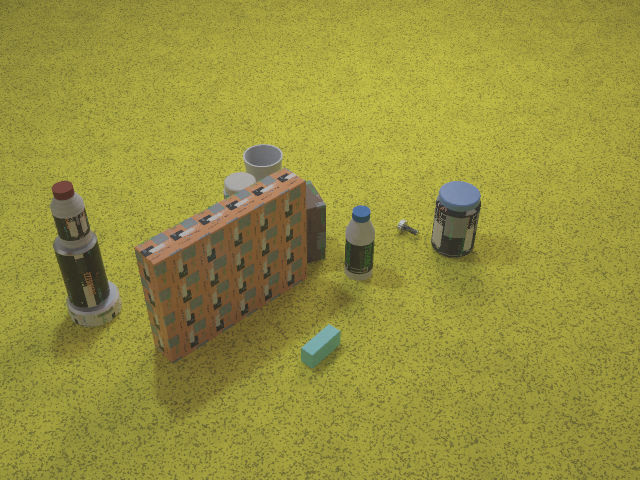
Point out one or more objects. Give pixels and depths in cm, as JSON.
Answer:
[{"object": "can", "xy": [83, 273], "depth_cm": 118.7}]

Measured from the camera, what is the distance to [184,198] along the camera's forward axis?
4.963 ft

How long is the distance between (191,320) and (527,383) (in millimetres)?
522

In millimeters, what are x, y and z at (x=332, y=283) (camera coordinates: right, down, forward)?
(22, 76, 1334)

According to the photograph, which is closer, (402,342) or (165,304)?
(165,304)

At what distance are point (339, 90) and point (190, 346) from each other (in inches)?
33.40

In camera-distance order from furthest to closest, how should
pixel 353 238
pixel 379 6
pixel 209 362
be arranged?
1. pixel 379 6
2. pixel 353 238
3. pixel 209 362

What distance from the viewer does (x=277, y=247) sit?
4.059 ft

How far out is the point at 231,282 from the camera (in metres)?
1.198

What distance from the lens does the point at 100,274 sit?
1215mm

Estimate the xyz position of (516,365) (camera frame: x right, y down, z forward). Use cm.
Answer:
(30.6, 19.6, 119.8)

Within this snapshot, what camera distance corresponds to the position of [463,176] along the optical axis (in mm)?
1569

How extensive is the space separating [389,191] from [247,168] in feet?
0.959

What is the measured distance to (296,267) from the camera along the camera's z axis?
130.3cm

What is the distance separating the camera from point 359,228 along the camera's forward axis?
127.2 centimetres

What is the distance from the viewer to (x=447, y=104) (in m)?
1.779

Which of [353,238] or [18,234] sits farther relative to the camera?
[18,234]

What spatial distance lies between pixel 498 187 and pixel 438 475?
679 millimetres
